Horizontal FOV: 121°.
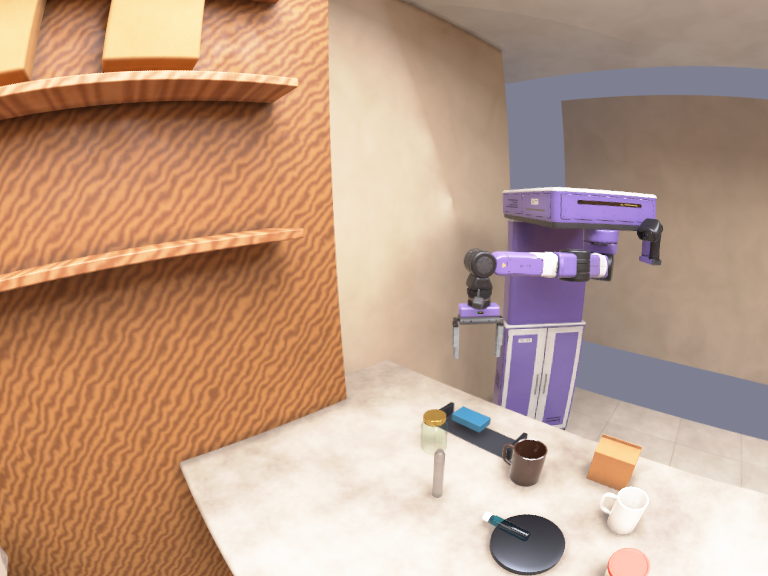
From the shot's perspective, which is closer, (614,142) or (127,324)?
(127,324)

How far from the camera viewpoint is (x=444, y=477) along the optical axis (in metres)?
0.873

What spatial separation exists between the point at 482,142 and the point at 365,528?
231.4 centimetres

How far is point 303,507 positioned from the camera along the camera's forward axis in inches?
30.47

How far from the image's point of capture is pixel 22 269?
22.08 inches

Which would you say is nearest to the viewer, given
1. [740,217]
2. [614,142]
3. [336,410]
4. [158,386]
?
[158,386]

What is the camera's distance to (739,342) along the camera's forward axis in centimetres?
243.0

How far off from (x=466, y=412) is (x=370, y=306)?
887mm

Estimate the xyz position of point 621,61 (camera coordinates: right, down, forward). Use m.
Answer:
(1.927, -1.838, 2.103)

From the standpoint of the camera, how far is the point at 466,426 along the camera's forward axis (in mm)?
1039

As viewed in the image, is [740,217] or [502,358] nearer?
[502,358]

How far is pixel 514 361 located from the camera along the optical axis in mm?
1943

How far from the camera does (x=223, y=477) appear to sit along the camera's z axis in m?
0.859

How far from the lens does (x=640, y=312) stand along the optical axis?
3.318 meters

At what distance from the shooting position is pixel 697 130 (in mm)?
2430

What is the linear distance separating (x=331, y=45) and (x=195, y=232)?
3.821ft

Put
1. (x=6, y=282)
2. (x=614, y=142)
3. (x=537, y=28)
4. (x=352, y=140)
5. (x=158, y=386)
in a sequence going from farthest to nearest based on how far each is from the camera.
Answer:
(x=614, y=142), (x=537, y=28), (x=352, y=140), (x=158, y=386), (x=6, y=282)

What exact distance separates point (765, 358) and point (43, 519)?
517.0 cm

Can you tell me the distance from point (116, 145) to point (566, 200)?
4.601ft

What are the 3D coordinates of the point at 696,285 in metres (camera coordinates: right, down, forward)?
(3.217, -0.026, 2.774)

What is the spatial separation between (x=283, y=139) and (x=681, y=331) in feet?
13.449

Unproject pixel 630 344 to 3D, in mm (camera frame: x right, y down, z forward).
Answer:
(2807, 643, 3453)

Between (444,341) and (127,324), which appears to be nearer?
(127,324)
